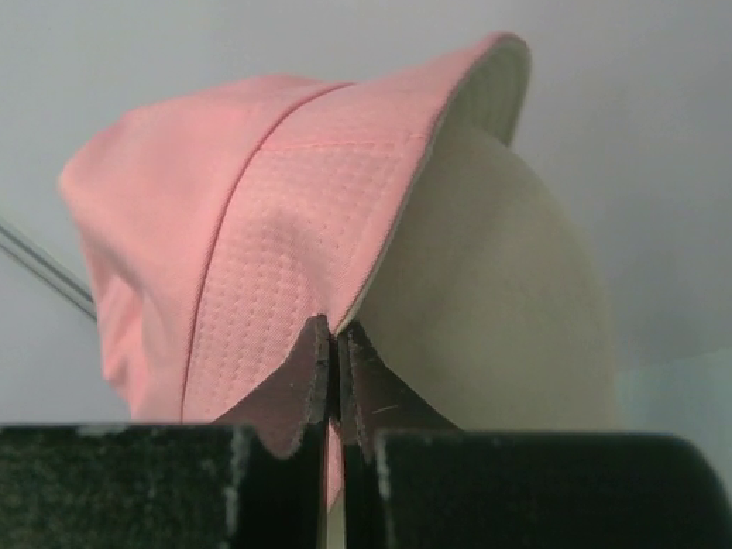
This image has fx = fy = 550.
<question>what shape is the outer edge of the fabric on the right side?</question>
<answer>It's a rounded curve.</answer>
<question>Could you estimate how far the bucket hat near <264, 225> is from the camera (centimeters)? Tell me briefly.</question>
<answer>The bucket hat near <264, 225> is at a depth of 14.7 cm.</answer>
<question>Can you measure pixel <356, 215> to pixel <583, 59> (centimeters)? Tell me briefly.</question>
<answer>The distance from pixel <356, 215> to pixel <583, 59> is 33.2 cm.</answer>
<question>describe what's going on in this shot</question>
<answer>A dark two-fingered gripper is pinching a soft fabric item that looks like a hat, pink on one side and beige on the other. The pink side has visible stitching and a seam. Behind it is a plain pale grey background with a thin double line on the left.</answer>
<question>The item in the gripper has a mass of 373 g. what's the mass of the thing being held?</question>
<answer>Its mass is 373 g.</answer>
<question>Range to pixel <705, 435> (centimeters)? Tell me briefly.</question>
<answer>Pixel <705, 435> is at a depth of 48.0 cm.</answer>
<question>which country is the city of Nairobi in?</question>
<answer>Kenya</answer>
